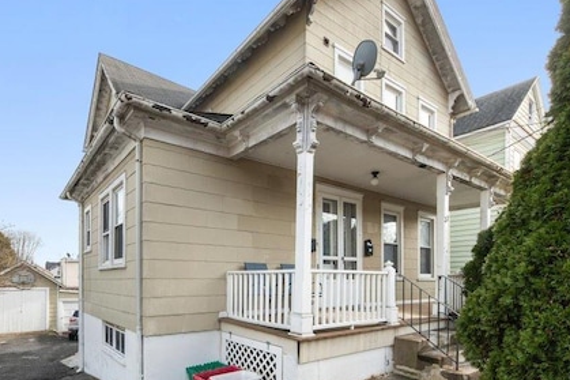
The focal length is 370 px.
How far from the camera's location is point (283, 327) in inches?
197

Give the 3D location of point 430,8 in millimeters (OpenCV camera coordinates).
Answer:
(3431, -4339, 10190)

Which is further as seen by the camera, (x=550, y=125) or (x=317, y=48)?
(x=317, y=48)

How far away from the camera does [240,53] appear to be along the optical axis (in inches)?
316

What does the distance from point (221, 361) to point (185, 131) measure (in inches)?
150

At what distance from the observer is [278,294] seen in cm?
572

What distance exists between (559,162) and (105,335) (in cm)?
781

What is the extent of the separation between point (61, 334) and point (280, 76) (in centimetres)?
1773

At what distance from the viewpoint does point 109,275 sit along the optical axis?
23.1 feet

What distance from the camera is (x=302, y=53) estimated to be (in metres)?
7.28

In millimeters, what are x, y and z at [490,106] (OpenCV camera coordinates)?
(7871, -3133, 16295)

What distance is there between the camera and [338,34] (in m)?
8.12

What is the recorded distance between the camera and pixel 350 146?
6.44 meters

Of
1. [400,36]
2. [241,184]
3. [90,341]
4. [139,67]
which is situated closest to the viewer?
[241,184]

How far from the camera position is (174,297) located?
18.2ft

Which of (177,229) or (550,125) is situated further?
(177,229)

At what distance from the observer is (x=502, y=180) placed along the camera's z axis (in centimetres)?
932

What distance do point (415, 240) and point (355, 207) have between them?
2684 mm

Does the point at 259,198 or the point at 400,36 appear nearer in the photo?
the point at 259,198

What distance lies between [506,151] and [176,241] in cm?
1293

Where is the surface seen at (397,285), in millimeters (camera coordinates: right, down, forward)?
(2792, 2455, 9744)

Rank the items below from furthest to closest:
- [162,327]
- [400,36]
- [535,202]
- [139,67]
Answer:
[139,67]
[400,36]
[162,327]
[535,202]

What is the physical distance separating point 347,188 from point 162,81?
7.25 meters
